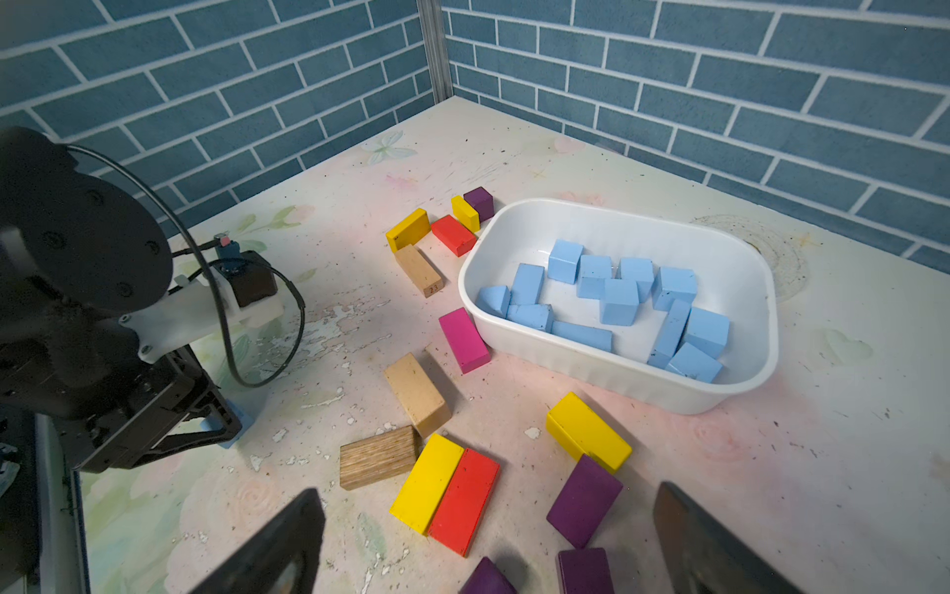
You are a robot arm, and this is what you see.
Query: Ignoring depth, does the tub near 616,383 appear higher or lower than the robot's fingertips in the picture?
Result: higher
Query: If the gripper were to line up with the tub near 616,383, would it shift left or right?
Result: right
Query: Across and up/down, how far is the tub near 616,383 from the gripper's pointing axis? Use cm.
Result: 10.8 cm to the right, 8.4 cm down
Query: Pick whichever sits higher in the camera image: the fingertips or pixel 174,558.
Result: the fingertips
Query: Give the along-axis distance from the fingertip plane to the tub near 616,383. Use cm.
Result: around 15.5 cm
